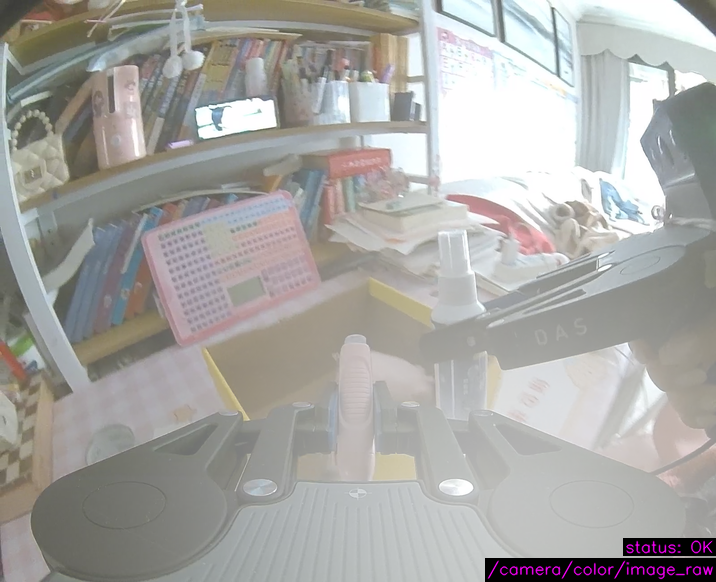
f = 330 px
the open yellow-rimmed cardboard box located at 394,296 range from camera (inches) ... 16.5
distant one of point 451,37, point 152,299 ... point 451,37
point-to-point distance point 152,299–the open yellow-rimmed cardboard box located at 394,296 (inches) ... 18.5
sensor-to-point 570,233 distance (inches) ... 58.4
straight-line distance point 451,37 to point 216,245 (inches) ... 53.2
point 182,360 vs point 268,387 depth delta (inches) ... 3.7
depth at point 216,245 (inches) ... 22.4
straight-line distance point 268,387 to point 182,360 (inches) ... 8.1
